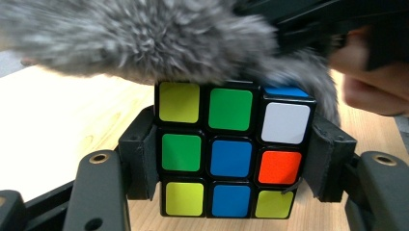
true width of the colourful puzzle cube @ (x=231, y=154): 5.8 cm.
